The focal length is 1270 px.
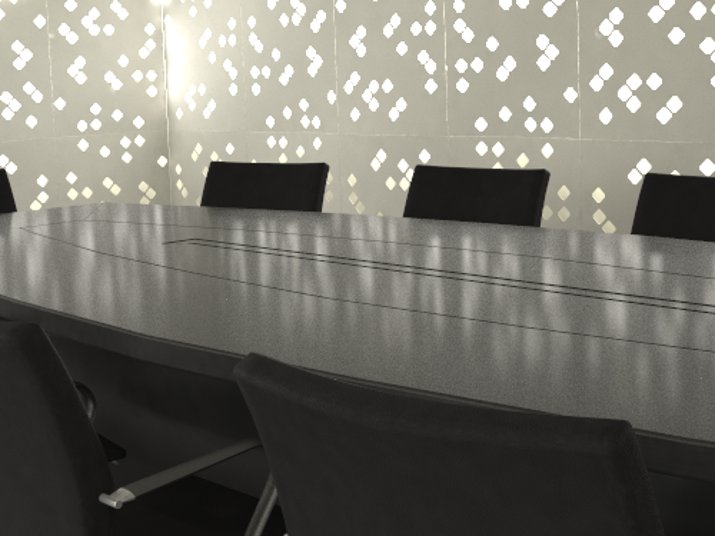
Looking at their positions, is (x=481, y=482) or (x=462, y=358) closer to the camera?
(x=481, y=482)

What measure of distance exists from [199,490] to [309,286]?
399 mm

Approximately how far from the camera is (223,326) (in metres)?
1.84

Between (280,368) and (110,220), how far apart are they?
83.3 inches

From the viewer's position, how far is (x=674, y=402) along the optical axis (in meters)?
1.37

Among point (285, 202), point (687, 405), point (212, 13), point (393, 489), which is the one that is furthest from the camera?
point (212, 13)

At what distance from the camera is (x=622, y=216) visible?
410cm

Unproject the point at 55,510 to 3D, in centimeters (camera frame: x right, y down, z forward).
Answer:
(-35, 28, 149)

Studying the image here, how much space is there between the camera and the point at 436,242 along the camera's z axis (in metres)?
2.63

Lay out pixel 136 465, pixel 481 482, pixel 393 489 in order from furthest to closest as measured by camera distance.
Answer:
pixel 136 465 → pixel 393 489 → pixel 481 482

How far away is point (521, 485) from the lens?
1.00 m

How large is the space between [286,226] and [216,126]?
8.94 feet

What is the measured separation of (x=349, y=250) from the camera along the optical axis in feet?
8.36

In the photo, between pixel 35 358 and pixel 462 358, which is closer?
pixel 35 358

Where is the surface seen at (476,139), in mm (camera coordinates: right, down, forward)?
(429, -463, 4538)

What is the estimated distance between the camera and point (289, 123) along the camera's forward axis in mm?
5294

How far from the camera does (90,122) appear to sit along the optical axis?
5647 millimetres

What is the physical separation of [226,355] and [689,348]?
596mm

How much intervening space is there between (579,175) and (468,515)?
10.7 feet

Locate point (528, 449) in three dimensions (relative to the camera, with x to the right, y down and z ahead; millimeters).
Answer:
(130, 138, 977)

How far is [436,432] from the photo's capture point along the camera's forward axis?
102cm

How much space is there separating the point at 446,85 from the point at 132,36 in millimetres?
1808
